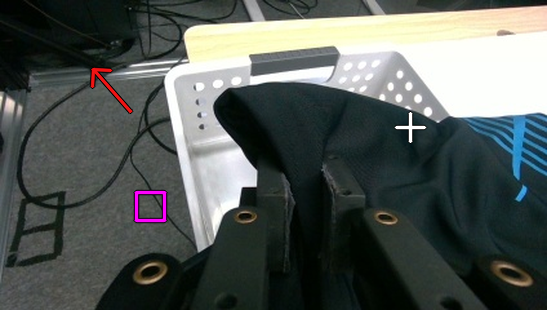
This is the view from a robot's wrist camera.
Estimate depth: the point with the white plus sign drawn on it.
approx. 0.137 m
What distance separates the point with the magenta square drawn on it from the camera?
approx. 0.910 m
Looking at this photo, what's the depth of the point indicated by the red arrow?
approx. 1.122 m
